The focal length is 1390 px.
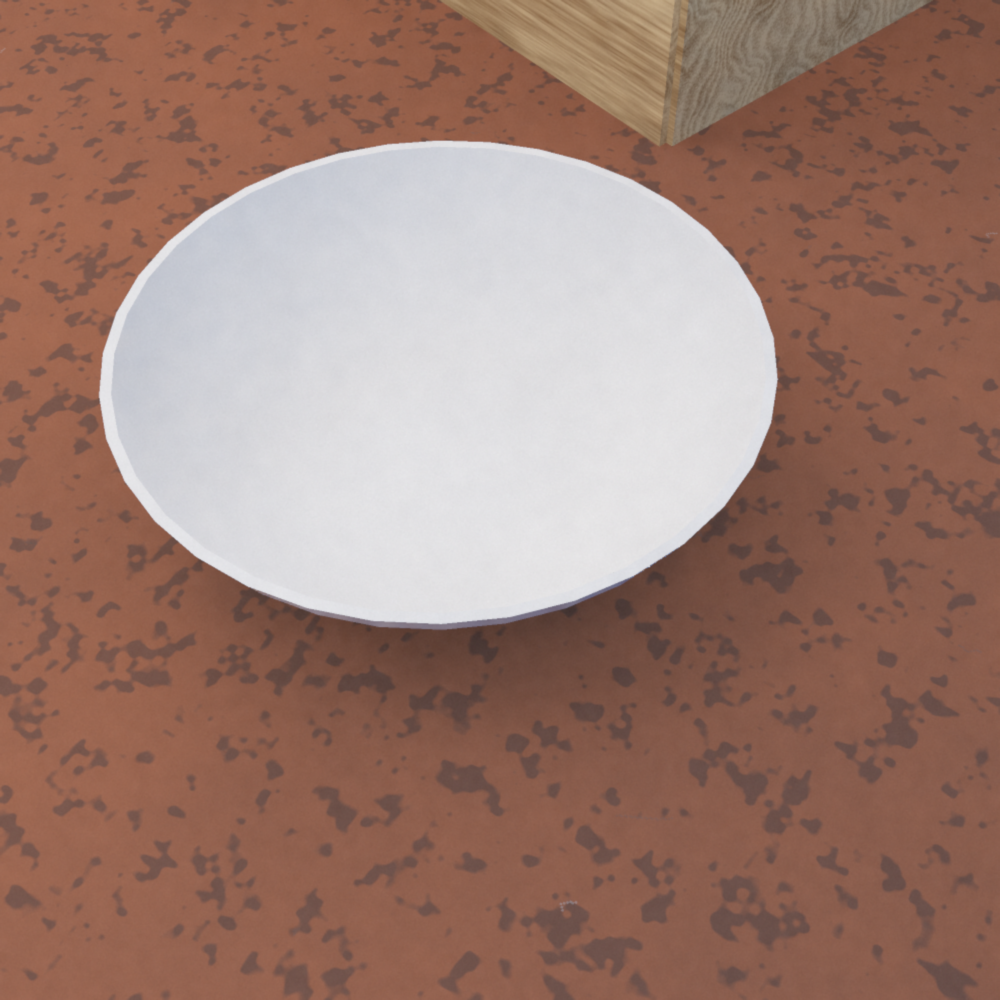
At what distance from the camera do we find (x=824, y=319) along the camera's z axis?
0.444 metres

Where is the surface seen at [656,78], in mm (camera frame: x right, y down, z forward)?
(54, -146, 484)

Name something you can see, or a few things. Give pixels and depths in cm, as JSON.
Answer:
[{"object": "bowl", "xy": [438, 383], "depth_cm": 42.1}]

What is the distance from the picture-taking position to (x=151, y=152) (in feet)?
1.640

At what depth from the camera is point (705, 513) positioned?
0.340 metres

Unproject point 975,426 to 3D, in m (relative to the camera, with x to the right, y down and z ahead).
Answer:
(0.142, -0.022, 0.415)

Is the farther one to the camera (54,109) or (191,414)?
(54,109)

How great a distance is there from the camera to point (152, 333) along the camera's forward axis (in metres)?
0.394

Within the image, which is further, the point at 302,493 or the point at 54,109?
the point at 54,109

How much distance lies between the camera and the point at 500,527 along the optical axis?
1.267 ft

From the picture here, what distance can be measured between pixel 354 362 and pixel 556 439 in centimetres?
6.9

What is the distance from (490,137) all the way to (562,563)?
20.1cm

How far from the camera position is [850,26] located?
0.532 metres

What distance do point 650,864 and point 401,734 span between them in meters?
0.069

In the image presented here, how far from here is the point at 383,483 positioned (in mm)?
396

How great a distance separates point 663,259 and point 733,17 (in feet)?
0.383

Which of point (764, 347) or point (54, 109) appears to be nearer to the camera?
point (764, 347)

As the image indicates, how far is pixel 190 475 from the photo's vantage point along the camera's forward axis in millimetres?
377
